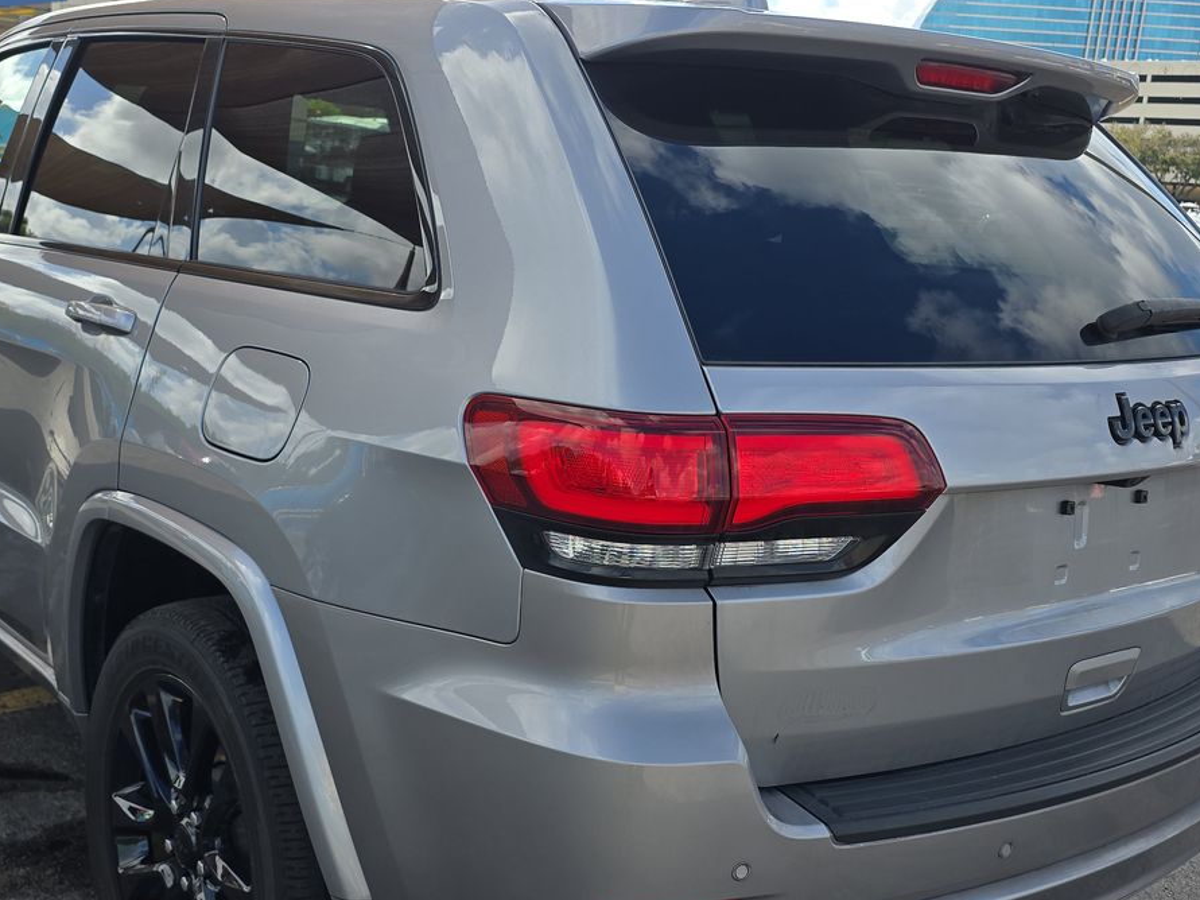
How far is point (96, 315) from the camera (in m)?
2.29
